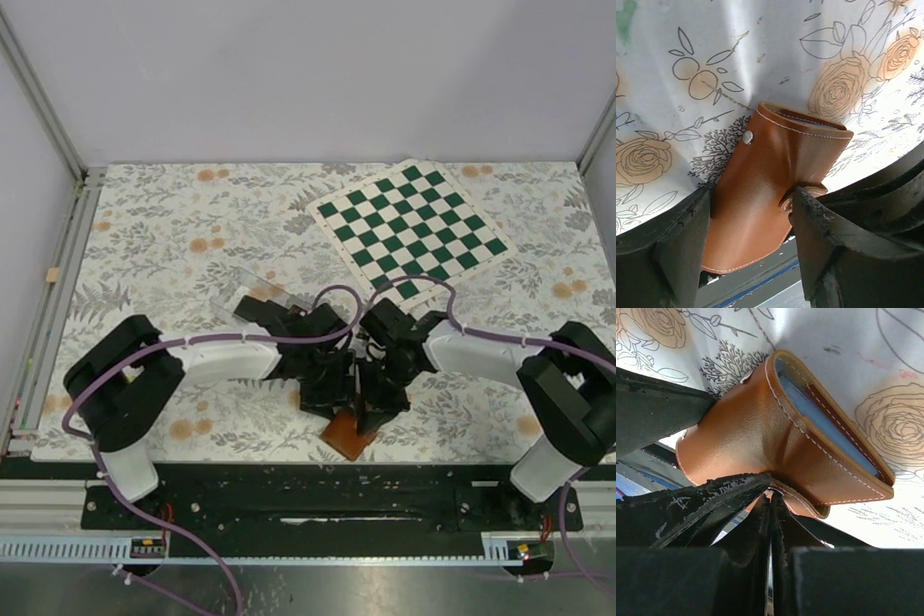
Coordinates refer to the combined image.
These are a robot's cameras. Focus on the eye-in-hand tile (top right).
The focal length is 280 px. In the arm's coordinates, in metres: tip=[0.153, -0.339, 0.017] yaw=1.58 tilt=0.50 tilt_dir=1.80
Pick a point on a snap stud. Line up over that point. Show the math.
Snap stud: pixel (748, 135)
Where the gripper would land: (748, 191)
Offset right in the picture ≈ 0.002 m
Offset up in the picture ≈ 0.034 m
Picture right, in the arm's axes = (cos(yaw), sin(yaw)) = (cos(1.58), sin(1.58)) = (-0.009, 1.000)
Picture up, in the arm's axes = (-sin(yaw), cos(yaw)) = (-1.000, -0.009)
Move = offset right * picture right + offset up * picture up = 0.002 * (-0.009, 1.000) + 0.034 * (-1.000, -0.009) = (-0.034, 0.002) m
Goal = tip + move = (0.153, -0.339) + (-0.034, 0.002) = (0.119, -0.337) m
Length of the move = sqrt((-0.034)^2 + 0.002^2) = 0.034 m
Lined up before the move (within 0.02 m)? 0.034 >= 0.02, so no
